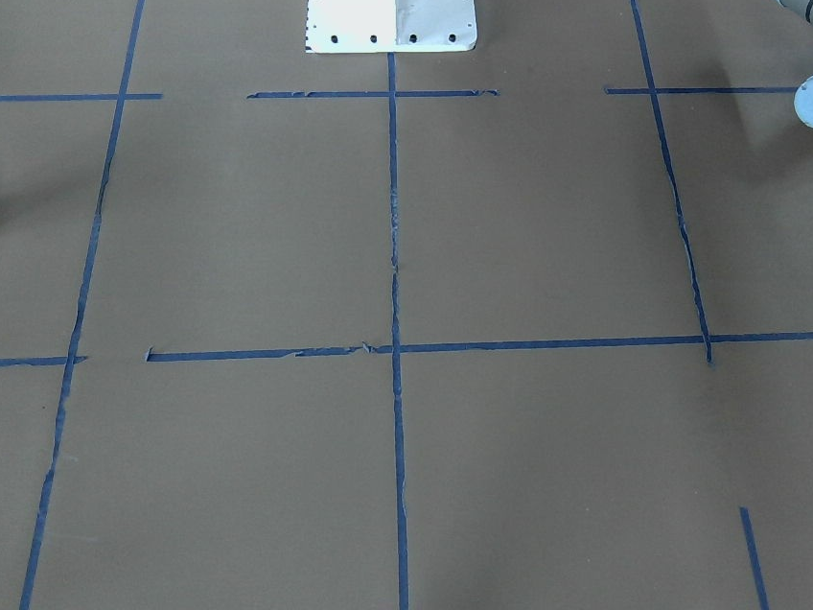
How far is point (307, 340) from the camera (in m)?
0.838
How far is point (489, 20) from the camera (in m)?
1.065
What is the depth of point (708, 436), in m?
0.809
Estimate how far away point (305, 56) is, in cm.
101.9
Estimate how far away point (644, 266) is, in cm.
89.8
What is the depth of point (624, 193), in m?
0.950
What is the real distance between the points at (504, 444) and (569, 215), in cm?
33.2
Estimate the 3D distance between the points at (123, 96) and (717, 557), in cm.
99.6
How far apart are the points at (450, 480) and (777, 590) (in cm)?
38.4
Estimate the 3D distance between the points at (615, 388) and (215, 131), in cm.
66.1
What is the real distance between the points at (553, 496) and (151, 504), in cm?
46.0
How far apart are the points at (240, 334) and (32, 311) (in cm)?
26.6
